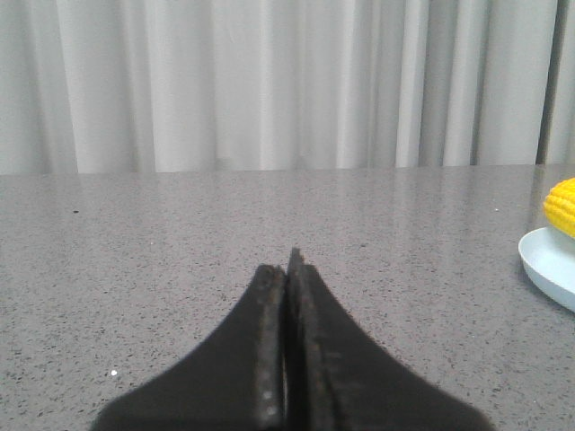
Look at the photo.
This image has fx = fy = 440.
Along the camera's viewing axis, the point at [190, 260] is 40 centimeters out.
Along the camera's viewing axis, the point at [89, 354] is 28 centimeters out.
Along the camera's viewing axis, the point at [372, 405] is 6 centimeters out.
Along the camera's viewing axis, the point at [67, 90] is 71 centimeters out.
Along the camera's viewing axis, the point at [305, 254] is 41 centimeters out.
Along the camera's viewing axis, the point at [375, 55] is 72 centimeters out.
